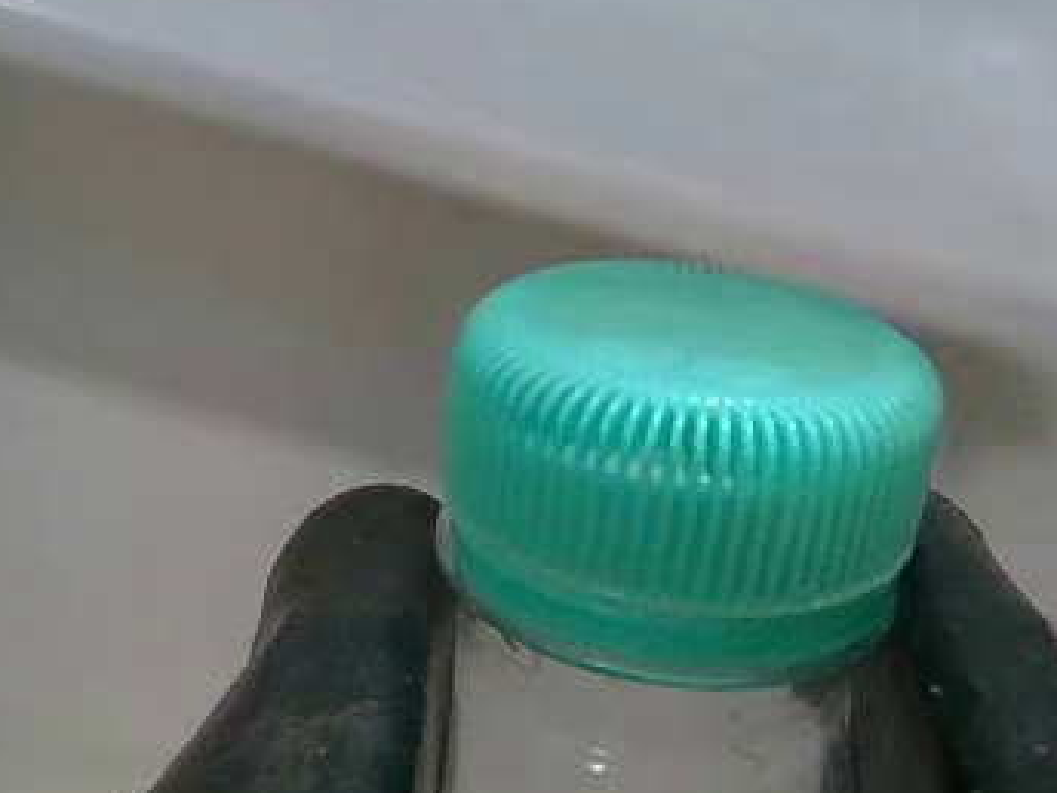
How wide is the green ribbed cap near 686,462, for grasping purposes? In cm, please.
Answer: about 3.0 cm
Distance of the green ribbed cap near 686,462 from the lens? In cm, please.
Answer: about 6.7 cm
